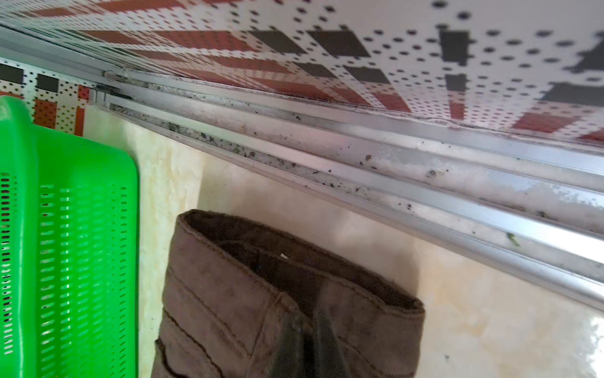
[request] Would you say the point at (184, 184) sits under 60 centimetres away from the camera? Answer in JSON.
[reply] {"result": true}
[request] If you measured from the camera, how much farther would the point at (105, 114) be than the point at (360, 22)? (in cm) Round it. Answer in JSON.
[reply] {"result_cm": 26}
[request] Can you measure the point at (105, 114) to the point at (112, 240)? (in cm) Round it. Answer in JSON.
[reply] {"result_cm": 17}
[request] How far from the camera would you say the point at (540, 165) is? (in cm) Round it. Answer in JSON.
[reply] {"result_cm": 15}
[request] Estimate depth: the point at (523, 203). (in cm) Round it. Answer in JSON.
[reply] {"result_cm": 15}
